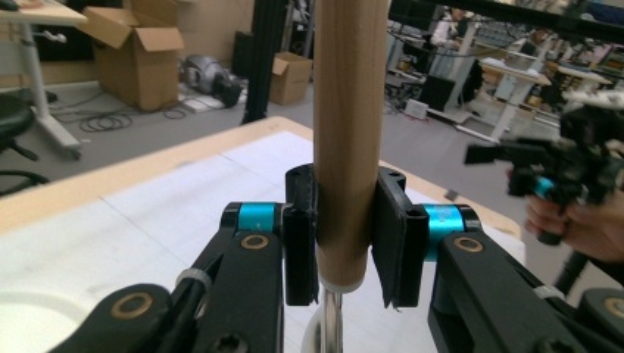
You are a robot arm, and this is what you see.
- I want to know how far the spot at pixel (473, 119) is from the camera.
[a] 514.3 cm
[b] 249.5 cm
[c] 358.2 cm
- [c] 358.2 cm
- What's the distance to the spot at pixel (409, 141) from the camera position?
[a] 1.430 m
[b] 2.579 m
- [b] 2.579 m
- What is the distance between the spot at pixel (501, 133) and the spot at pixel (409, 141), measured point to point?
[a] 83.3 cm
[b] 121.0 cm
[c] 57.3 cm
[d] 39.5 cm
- [b] 121.0 cm
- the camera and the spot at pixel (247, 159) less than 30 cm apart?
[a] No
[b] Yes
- [a] No
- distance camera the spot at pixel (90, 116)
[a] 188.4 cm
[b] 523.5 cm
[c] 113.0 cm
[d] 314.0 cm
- [a] 188.4 cm
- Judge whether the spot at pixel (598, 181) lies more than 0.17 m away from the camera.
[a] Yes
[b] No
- [a] Yes
